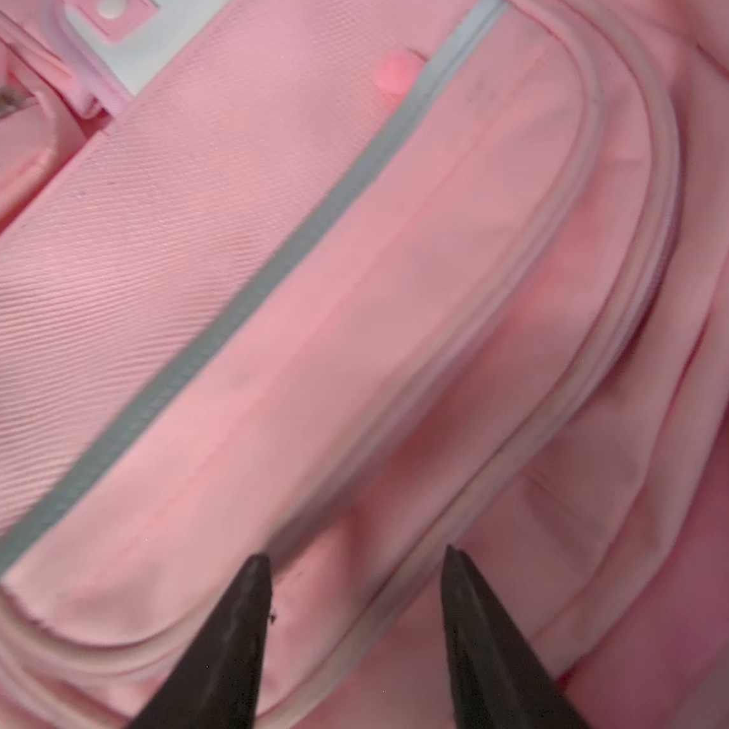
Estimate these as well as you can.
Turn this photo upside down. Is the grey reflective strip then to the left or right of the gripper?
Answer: Right.
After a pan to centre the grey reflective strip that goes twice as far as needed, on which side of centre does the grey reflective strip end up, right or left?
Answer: Right.
